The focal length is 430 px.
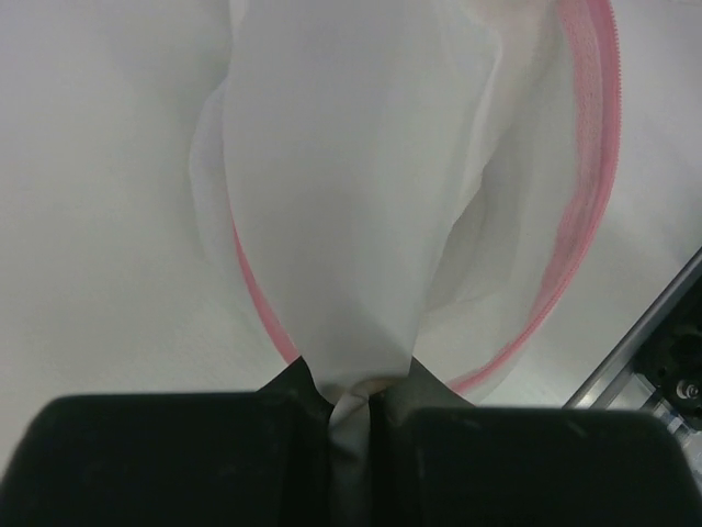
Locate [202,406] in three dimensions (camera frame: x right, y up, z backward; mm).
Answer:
(-12, -11, -34)

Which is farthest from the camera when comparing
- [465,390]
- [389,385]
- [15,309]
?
[465,390]

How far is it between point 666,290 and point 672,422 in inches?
3.45

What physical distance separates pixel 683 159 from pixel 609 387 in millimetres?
157

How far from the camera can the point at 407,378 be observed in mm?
86

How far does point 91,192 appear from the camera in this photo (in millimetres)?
211

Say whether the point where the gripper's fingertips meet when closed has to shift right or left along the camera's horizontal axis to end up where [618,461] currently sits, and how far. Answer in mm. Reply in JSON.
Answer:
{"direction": "right", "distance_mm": 18}

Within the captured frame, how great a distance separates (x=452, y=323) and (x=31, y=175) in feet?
0.765

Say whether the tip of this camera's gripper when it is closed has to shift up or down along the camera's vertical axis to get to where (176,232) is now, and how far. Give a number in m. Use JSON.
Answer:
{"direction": "up", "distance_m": 0.036}

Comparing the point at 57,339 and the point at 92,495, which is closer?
the point at 92,495

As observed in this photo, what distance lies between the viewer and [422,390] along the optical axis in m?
0.081

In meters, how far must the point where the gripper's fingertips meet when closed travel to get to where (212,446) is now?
0.118

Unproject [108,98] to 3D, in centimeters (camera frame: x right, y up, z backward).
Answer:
(-12.3, 8.2, -21.0)

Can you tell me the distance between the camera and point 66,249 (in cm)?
21.1

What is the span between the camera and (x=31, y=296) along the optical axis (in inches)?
8.24

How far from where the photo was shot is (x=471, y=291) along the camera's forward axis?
247mm

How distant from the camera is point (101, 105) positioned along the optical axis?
210mm

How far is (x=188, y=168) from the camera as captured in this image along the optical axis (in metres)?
0.219

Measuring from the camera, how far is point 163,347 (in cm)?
22.3

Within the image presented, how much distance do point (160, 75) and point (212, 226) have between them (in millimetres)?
80

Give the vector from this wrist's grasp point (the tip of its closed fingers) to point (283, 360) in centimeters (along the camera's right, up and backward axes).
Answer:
(-4.1, -3.4, -8.7)

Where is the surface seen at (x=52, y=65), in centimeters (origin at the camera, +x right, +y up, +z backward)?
(-14.7, 9.6, -20.4)

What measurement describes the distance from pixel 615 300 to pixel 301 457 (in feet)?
0.946

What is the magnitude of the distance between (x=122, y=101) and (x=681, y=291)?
353 millimetres

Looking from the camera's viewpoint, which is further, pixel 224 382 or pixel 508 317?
pixel 508 317

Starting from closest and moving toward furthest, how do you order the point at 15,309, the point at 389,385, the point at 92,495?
the point at 92,495 → the point at 389,385 → the point at 15,309

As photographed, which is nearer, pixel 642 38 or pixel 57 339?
pixel 57 339
